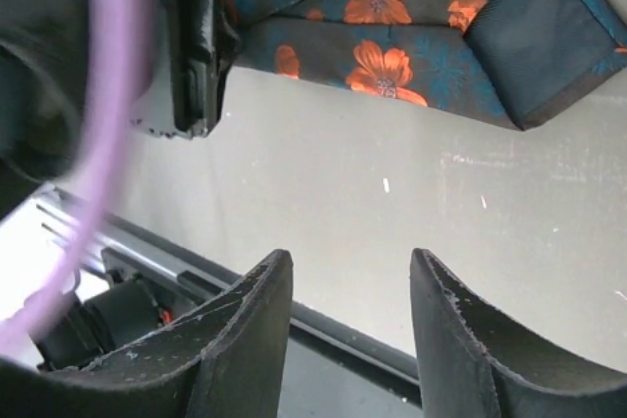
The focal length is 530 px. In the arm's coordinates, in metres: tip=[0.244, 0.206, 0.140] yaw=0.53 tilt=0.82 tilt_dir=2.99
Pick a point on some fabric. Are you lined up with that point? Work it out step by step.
Fabric: pixel (495, 32)
Going straight down, the gripper lands at: (531, 151)
Gap right in the image ≈ -0.019 m
Gap up in the image ≈ 0.052 m
Image right, in the arm's axes = (cos(yaw), sin(yaw)) = (cos(0.53), sin(0.53)) = (0.863, 0.506)
Image up, in the arm's axes = (-sin(yaw), cos(yaw)) = (-0.506, 0.863)
Move = gap right × image right + gap up × image up = -0.019 × (0.863, 0.506) + 0.052 × (-0.506, 0.863) = (-0.043, 0.035) m
Target = tip + move = (0.244, 0.206) + (-0.043, 0.035) = (0.201, 0.241) m
Distance to move = √((-0.043)² + 0.035²) = 0.055 m
Lined up (within 0.02 m)? 0.055 ≥ 0.02, so no
